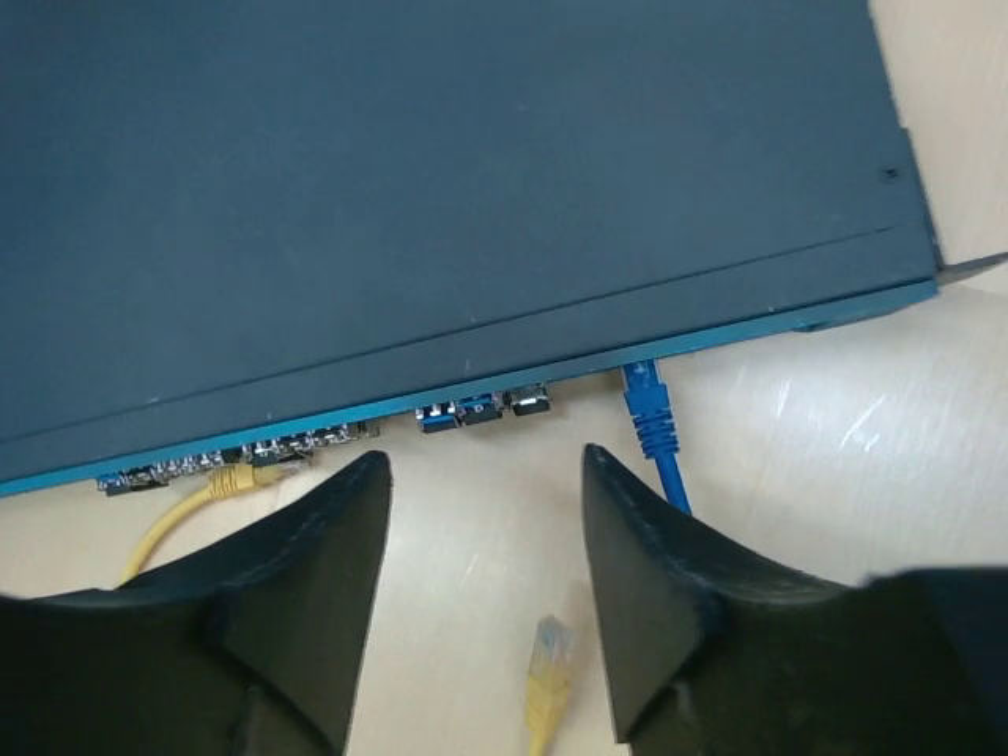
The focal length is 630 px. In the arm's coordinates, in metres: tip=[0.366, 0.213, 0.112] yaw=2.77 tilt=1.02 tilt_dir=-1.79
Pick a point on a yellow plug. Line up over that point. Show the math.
Yellow plug: pixel (547, 685)
Going straight down, the gripper lands at: (551, 461)
Gap right in the image ~ -0.003 m
Gap up in the image ~ -0.081 m
Image right, in the arm's axes = (cos(yaw), sin(yaw)) = (cos(2.77), sin(2.77)) = (-0.932, 0.363)
Image up, in the arm's axes = (-sin(yaw), cos(yaw)) = (-0.363, -0.932)
Move = gap right * image right + gap up * image up = -0.003 * (-0.932, 0.363) + (-0.081) * (-0.363, -0.932) = (0.032, 0.074) m
New position = tip + move = (0.366, 0.213) + (0.032, 0.074) = (0.398, 0.287) m
Length of the move = sqrt(0.032**2 + 0.074**2) = 0.081 m
Lined up before moving (within 0.02 m)? 0.081 >= 0.02, so no
